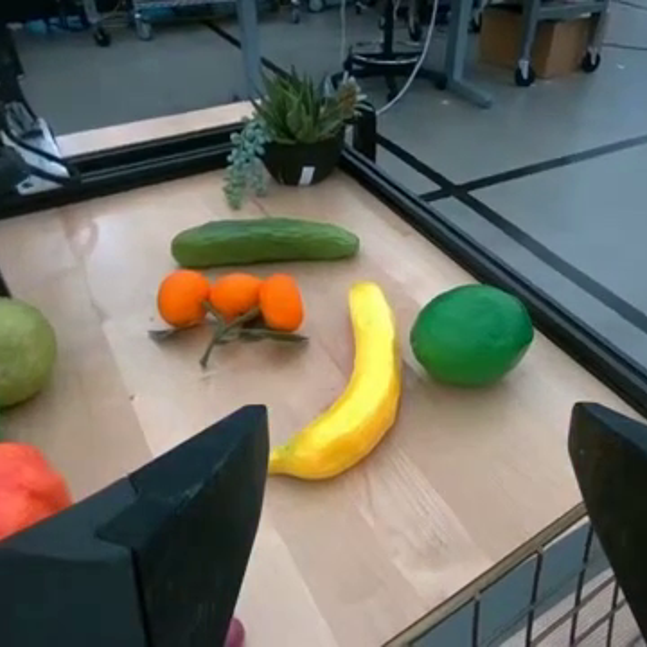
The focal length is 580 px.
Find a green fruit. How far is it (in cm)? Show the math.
Position in the image: (473, 333)
Edge pixels: (427, 370), (516, 299)
Span in the image = sqrt((516 - 427)^2 + (370 - 299)^2) = 114 px
True span: about 7.6 cm
Distance from the camera = focal length * true span / span in the image = 580 * 7.6 / 114 = 38.7 cm
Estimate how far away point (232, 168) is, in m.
0.625
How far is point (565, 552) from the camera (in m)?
0.320
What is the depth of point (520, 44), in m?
3.220
